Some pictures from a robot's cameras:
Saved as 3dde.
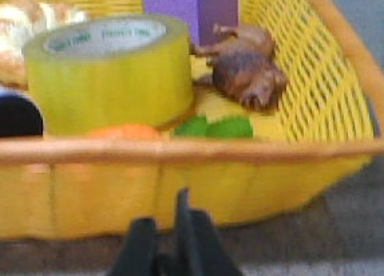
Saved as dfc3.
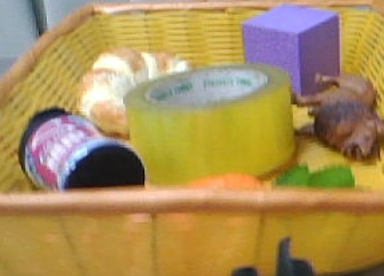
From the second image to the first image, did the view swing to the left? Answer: No.
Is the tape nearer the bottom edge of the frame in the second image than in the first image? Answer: Yes.
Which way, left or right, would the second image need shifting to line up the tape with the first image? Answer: Left.
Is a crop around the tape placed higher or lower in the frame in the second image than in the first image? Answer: Lower.
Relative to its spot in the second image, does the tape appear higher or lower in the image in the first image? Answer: Higher.
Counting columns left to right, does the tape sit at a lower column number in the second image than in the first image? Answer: No.
